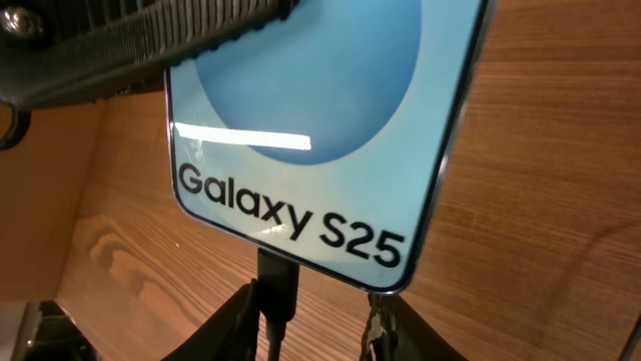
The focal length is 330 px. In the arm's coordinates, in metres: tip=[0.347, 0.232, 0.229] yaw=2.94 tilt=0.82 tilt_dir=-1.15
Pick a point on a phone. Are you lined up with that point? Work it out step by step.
Phone: at (321, 120)
Spot straight below the gripper: (456, 265)
Offset right in the image ≈ 0.020 m, after correcting for the viewing angle (in raw pixels, the point is left of the landing spot)
Offset up in the image ≈ 0.041 m
Image right, in the arm's axes = (cos(yaw), sin(yaw)) = (cos(2.94), sin(2.94)) = (-0.980, 0.200)
Image up, in the arm's axes = (-sin(yaw), cos(yaw)) = (-0.200, -0.980)
Move = offset right × image right + offset up × image up = 0.020 × (-0.980, 0.200) + 0.041 × (-0.200, -0.980) = (-0.028, -0.036) m
Goal = tip + move = (0.347, 0.232) + (-0.028, -0.036) = (0.319, 0.196) m
Length of the move = √((-0.028)² + (-0.036)²) = 0.046 m
Lined up (within 0.02 m)? 0.046 ≥ 0.02, so no
